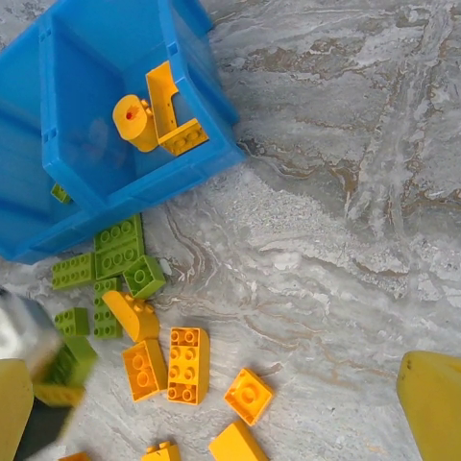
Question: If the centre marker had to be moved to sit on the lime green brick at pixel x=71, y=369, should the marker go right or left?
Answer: Left

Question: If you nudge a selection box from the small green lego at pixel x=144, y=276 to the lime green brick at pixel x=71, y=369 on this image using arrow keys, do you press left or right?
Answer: Left

